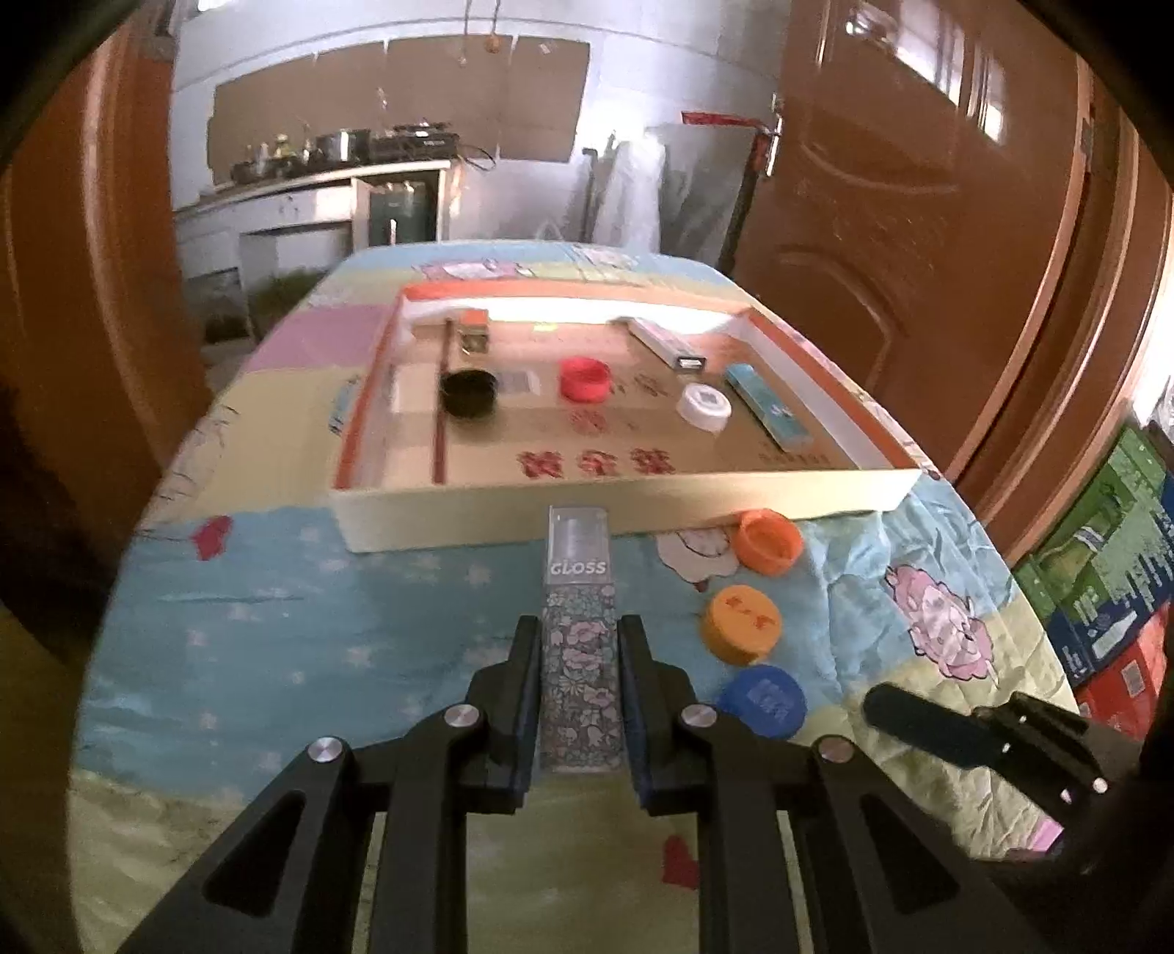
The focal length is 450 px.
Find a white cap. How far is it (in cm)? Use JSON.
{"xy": [703, 405], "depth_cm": 24.3}
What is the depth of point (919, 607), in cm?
17.9
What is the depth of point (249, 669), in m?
0.117
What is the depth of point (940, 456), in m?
0.490
